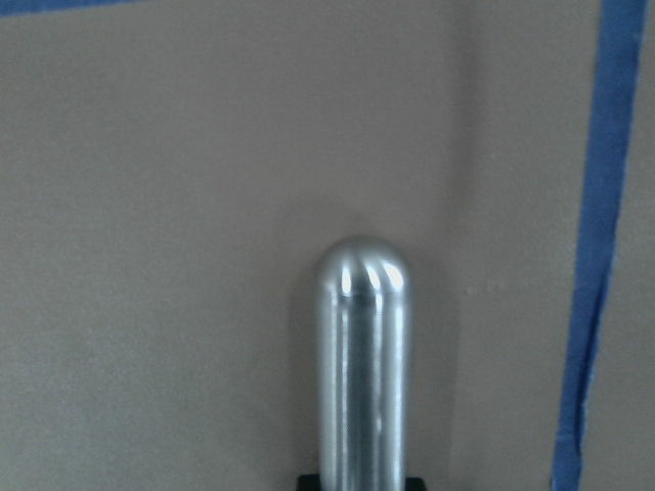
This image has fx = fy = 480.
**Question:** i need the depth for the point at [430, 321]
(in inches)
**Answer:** Roughly 5.3 inches.

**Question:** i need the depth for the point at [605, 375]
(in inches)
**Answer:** Roughly 5.5 inches.

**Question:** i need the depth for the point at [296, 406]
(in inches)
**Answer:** Roughly 5.8 inches.

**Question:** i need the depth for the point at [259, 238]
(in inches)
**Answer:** Roughly 5.0 inches.

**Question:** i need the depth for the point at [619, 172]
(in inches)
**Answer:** Roughly 4.6 inches.

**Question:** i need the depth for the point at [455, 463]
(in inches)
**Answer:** Roughly 6.1 inches.

